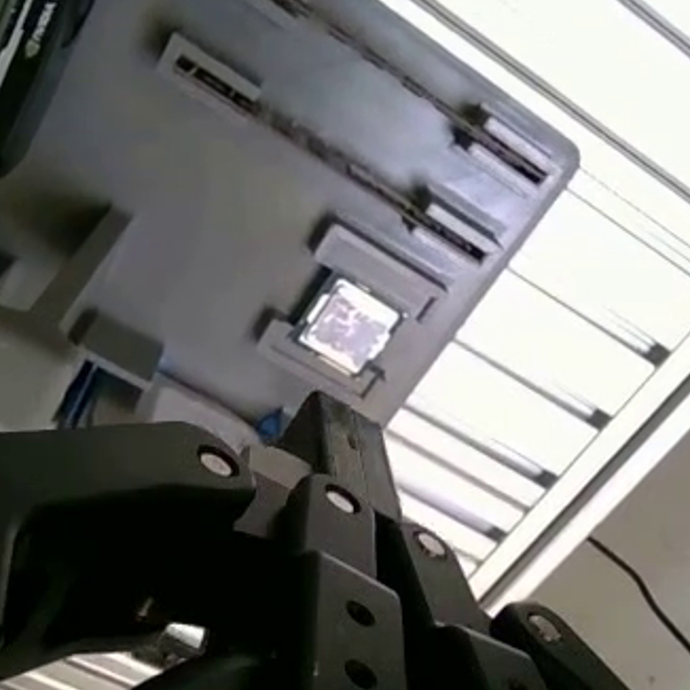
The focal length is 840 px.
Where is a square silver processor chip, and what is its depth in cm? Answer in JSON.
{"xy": [350, 324], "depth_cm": 35.2}
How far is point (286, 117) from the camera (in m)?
0.319
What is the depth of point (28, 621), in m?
0.092
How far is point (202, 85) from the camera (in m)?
0.296
